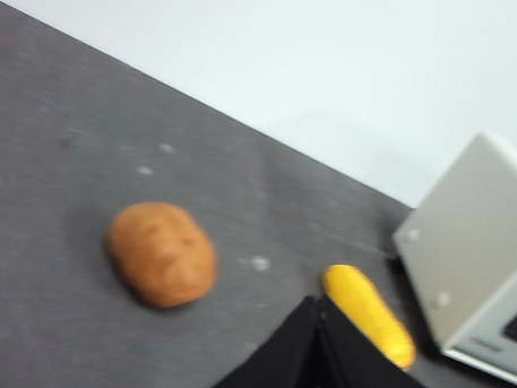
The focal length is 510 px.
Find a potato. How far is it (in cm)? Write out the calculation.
Position in the image: (163, 252)
Edge pixels: (137, 204), (190, 300)
Size in pixels = sqrt((190 - 137)^2 + (300 - 204)^2) = 110 px
Physical size: about 8.3 cm
Distance = focal length * physical size / size in pixels = 510 * 8.3 / 110 = 38.5 cm
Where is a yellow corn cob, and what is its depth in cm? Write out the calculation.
Position in the image: (346, 284)
Edge pixels: (329, 266), (414, 360)
Size in pixels = sqrt((414 - 329)^2 + (360 - 266)^2) = 127 px
Physical size: about 12.5 cm
Distance = focal length * physical size / size in pixels = 510 * 12.5 / 127 = 50.2 cm
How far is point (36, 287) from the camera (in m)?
0.329
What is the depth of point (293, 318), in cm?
11.4
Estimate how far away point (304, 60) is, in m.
0.745
